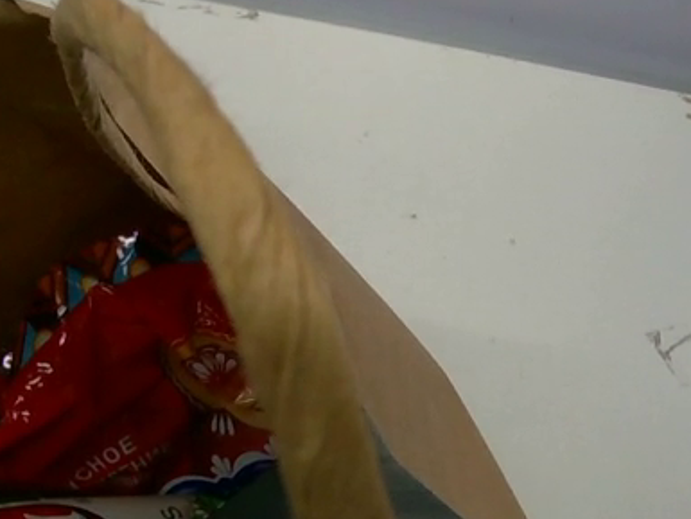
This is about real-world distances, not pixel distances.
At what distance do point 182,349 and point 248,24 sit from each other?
0.424m

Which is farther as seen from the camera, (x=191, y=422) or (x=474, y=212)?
(x=474, y=212)

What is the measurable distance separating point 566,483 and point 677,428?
9.2 centimetres

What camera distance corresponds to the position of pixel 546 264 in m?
0.519

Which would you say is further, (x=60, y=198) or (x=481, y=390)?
(x=481, y=390)

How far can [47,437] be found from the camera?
0.255 meters

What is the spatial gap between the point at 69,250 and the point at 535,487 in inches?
12.47

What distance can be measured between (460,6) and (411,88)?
0.338 feet

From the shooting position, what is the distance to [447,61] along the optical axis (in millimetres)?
619

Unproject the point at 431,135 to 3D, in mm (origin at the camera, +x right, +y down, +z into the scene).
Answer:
(69, -98, 573)

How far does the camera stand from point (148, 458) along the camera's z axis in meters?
0.279

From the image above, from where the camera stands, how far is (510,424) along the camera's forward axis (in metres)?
0.450

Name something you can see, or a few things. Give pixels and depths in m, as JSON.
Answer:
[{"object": "small grey scuff", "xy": [672, 343], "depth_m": 0.494}]

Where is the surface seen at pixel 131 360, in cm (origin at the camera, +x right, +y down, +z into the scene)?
(-8.0, 3.8, 26.3)

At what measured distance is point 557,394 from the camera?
465mm

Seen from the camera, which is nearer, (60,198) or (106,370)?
(60,198)

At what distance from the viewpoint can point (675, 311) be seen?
0.510m

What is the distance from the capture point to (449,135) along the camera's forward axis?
0.574 m
